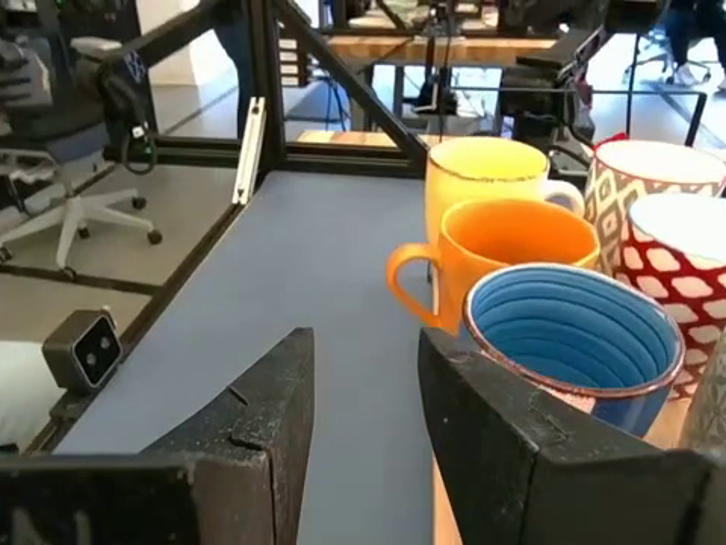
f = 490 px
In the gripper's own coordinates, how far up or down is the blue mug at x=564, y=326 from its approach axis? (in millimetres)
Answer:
52 mm down
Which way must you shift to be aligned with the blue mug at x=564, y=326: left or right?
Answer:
Right
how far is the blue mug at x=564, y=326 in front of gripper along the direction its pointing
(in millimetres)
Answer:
Roughly 118 mm
